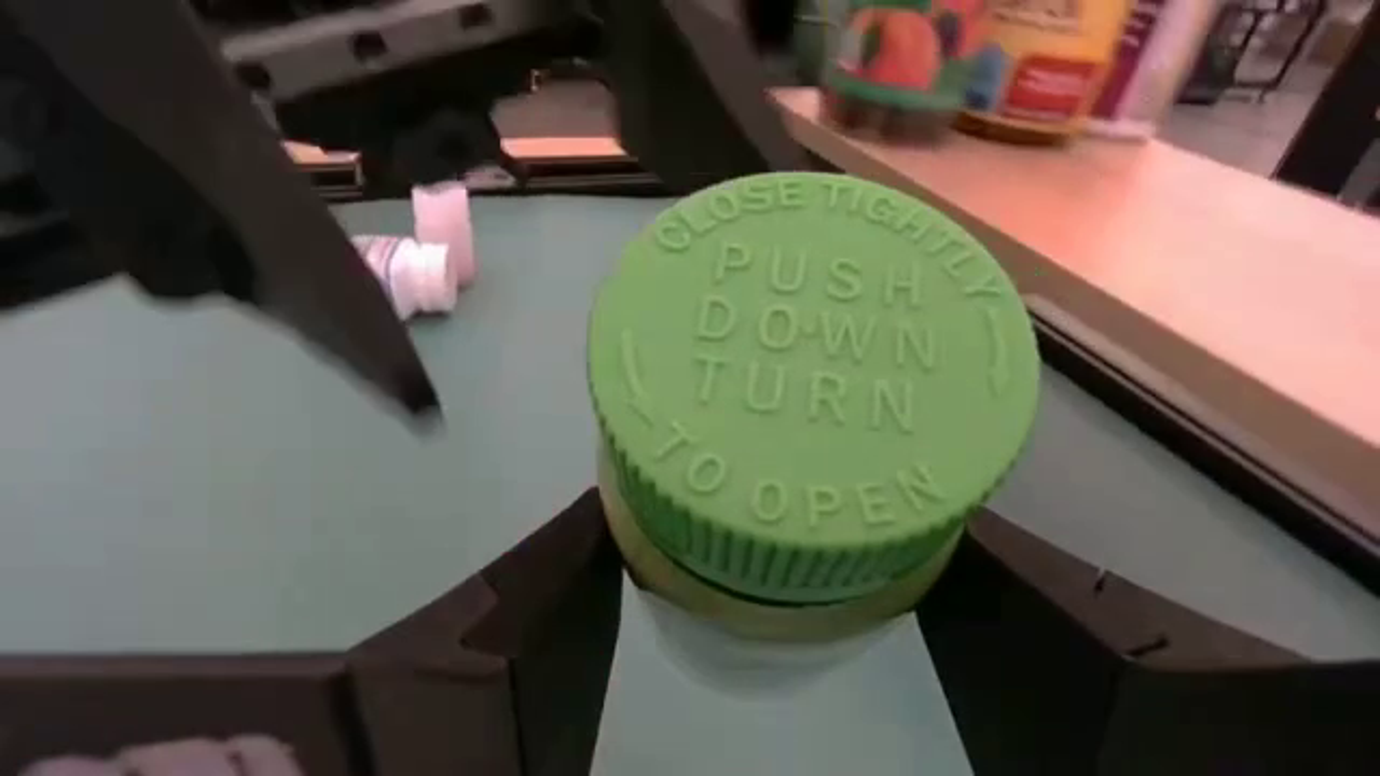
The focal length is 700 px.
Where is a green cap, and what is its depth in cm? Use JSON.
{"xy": [816, 358], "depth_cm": 7.0}
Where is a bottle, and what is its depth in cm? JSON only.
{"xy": [1046, 52], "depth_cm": 29.3}
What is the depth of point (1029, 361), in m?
0.070
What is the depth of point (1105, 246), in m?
0.229
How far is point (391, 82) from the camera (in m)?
0.130
